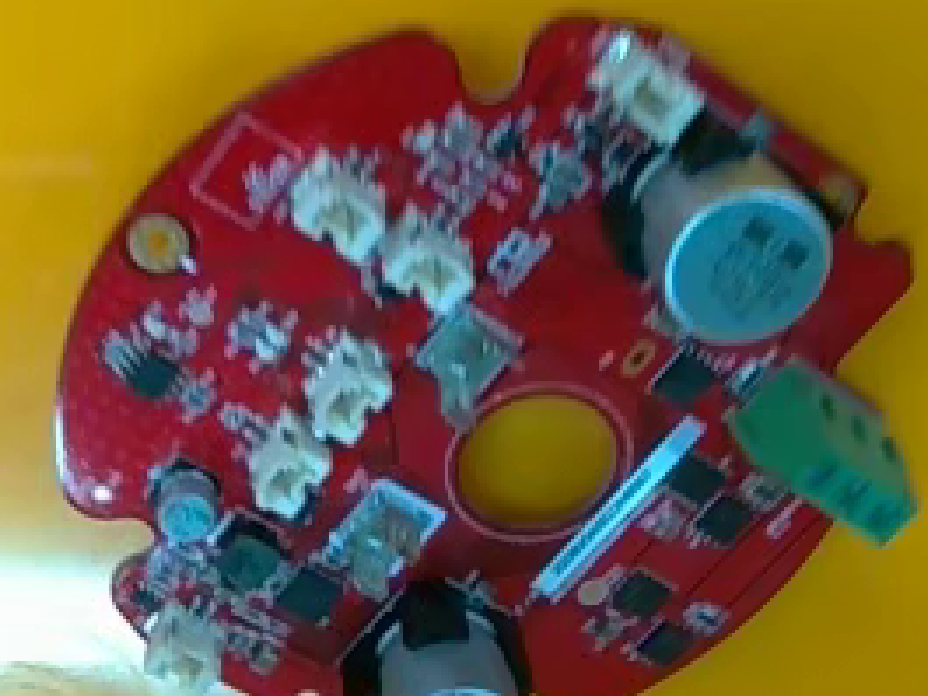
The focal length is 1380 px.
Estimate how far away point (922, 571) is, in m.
0.168
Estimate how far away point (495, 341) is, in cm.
14.8
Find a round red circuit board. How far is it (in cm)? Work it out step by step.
Pixel: (499, 389)
Edges: (113, 601), (827, 158)
Span in the image = √((827 − 113)² + (601 − 158)²) = 840 px
Physical span ≈ 10.0 cm
Distance from the camera = focal length × physical span / span in the image = 1380 × 10.0 / 840 = 16.4 cm
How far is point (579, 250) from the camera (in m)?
0.144
